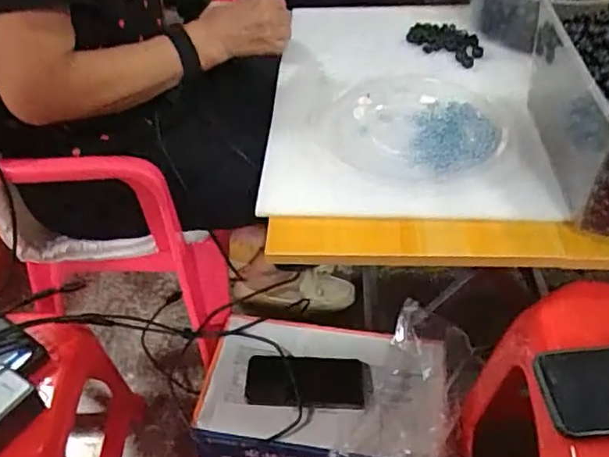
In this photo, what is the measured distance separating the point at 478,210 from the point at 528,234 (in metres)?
0.057

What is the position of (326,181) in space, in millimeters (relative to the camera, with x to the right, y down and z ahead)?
(25, -53, 690)

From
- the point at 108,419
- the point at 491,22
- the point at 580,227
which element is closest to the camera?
the point at 580,227

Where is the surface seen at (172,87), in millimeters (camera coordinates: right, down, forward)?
(-172, -183, 787)

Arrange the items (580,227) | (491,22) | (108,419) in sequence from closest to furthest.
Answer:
1. (580,227)
2. (491,22)
3. (108,419)

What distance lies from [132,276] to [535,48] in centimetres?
87.6

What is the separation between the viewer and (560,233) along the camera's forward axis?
2.072 feet

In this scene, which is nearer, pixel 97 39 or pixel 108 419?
pixel 97 39

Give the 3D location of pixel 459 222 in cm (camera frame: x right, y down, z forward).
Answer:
(16.7, -0.7, 65.3)

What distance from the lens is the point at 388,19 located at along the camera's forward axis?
3.332 feet

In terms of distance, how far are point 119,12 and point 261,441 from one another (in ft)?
1.876

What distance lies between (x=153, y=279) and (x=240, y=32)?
25.57 inches

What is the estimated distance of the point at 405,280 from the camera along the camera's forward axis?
48.30 inches

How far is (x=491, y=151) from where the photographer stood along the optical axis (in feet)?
2.291

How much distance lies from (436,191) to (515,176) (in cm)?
8.5

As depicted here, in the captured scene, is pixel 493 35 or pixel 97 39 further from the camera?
pixel 493 35

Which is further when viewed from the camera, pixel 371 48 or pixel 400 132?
pixel 371 48

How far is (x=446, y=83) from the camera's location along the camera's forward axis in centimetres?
82.2

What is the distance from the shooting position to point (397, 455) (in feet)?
2.501

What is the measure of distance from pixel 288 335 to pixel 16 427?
387mm

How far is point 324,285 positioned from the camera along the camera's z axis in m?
1.176

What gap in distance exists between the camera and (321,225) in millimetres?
668

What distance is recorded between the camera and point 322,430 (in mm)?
796
